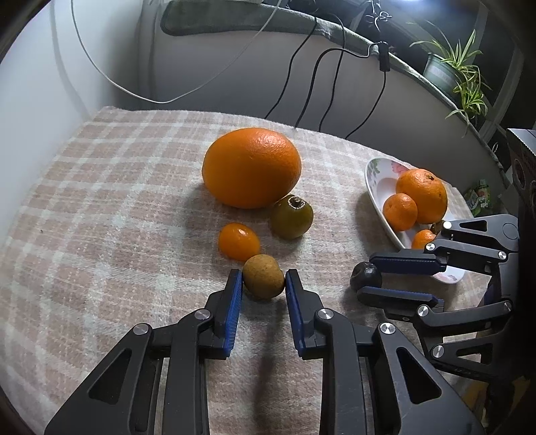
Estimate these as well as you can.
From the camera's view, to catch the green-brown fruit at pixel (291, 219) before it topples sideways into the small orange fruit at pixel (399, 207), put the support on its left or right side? right
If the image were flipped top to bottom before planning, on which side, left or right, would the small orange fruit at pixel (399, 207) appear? right
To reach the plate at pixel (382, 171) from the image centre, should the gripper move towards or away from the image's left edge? away from
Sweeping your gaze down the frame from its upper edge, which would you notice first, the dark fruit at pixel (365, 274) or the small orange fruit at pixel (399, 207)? the small orange fruit
